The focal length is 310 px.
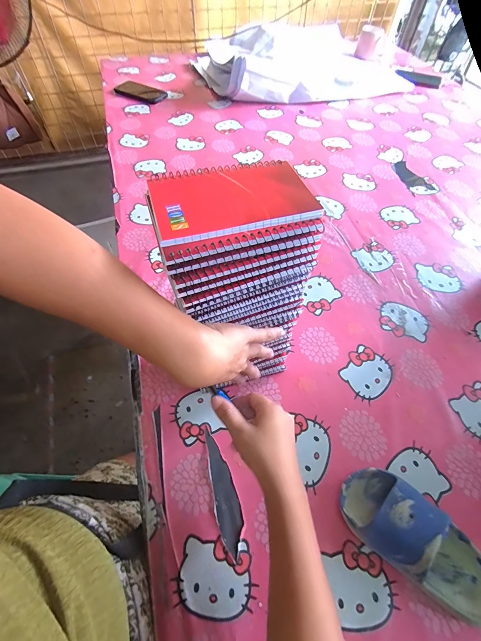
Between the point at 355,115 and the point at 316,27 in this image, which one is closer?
the point at 355,115

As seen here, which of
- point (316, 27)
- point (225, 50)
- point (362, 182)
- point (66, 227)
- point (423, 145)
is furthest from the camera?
point (316, 27)

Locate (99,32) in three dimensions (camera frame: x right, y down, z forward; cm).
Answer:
(-52.1, -106.8, 114.2)

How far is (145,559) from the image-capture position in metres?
0.347

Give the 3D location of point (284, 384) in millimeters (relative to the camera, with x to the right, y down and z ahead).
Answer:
(66, 98, 467)

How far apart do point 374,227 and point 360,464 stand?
0.492 m

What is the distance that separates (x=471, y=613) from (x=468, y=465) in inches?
6.21

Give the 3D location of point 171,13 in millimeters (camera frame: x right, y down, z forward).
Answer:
(-258, -1159, 1163)

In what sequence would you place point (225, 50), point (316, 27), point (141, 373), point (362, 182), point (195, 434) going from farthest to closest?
point (316, 27) > point (225, 50) > point (362, 182) > point (141, 373) > point (195, 434)

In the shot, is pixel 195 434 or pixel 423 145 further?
pixel 423 145

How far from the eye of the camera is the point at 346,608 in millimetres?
331

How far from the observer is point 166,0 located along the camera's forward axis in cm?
112.7

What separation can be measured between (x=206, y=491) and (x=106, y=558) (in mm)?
131

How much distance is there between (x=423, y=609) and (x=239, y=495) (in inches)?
8.84

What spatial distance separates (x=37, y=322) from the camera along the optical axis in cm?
141.6

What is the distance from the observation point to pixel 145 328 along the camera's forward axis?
0.812 ft

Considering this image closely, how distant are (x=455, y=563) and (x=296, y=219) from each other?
415mm

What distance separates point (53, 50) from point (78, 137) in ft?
1.026

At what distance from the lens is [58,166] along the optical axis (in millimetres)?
1421

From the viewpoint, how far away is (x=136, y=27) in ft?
3.843

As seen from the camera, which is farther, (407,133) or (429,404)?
(407,133)

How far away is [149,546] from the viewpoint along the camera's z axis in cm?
35.2

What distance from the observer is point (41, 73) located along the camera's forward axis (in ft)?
3.980
